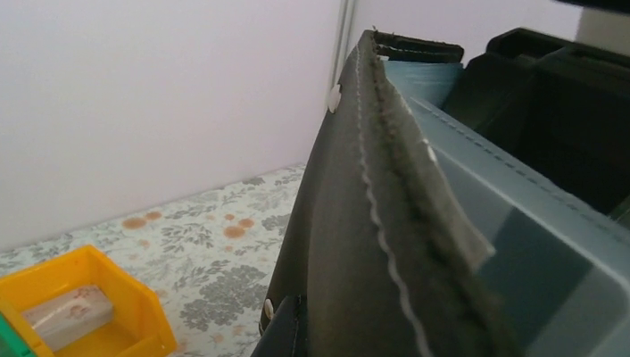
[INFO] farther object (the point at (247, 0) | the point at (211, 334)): the point at (247, 0)
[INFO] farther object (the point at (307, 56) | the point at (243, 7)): the point at (307, 56)
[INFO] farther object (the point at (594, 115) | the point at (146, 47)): the point at (146, 47)
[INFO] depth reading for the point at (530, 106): 128 mm
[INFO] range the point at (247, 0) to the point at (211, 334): 598 mm
